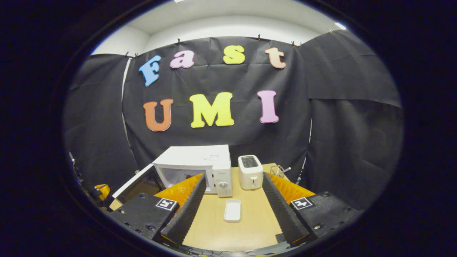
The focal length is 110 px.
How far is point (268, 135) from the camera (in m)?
0.955
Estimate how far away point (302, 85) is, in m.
0.821
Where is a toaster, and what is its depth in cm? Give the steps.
Pixel: (250, 172)
Opposite edges: (239, 173), (263, 170)
Size in the image = sqrt((263 - 239)**2 + (173 - 170)**2) = 24 px
Actual size ~ 13.1 cm
Distance from the camera = focal length * actual size / size in the image = 110 * 13.1 / 24 = 60.0 cm
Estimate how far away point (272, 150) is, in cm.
98.9
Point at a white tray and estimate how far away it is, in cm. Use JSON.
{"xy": [232, 210], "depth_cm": 43.2}
